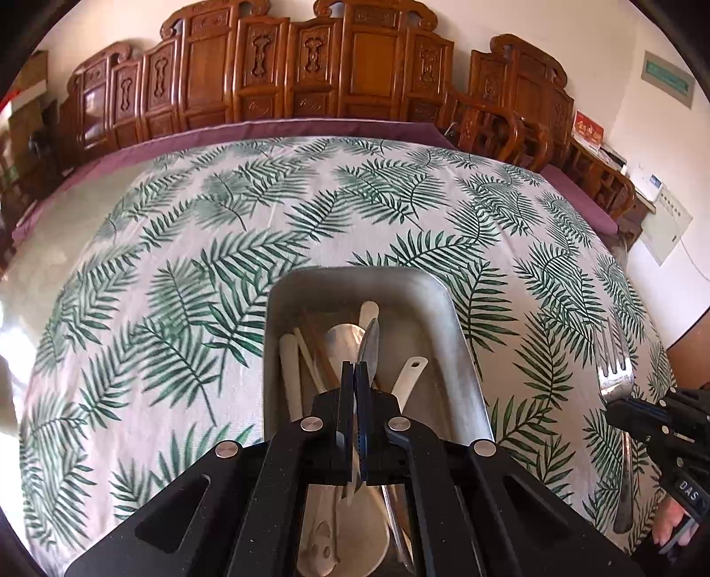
(1) What depth does the camera see the spot at pixel (520, 329) at?
Solution: Around 23.9 centimeters.
(2) I want to know how far the spot at pixel (579, 252) is from the spot at pixel (333, 416).
Solution: Around 50.1 centimeters.
(3) what's the real distance the spot at pixel (496, 298) to the spot at pixel (520, 329)
Solution: Around 4.2 centimeters.
(4) Which of the two, the spot at pixel (286, 369) or the spot at pixel (579, 252), is further from the camera?
Solution: The spot at pixel (579, 252).
